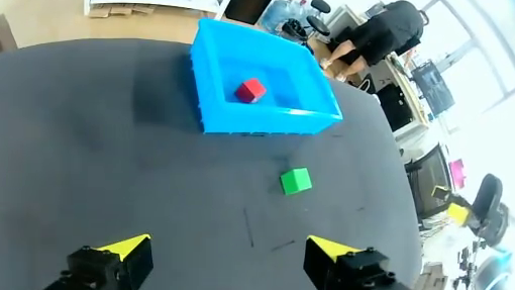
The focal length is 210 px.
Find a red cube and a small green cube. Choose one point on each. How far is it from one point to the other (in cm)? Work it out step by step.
Red cube: at (250, 91), depth ≈ 29.3 cm
Small green cube: at (295, 181), depth ≈ 27.6 cm
Difference in the image plane ≈ 14.0 cm
Depth difference = 29.3 - 27.6 = 1.7 cm
Distance = sqrt(difference in the image plane^2 + depth difference^2) = sqrt(14.0^2 + 1.7^2) = 14.1 cm
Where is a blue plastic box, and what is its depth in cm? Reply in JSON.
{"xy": [230, 53], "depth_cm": 32.9}
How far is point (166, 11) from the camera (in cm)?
136.4
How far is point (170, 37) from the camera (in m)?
1.28
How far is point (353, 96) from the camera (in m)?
0.53
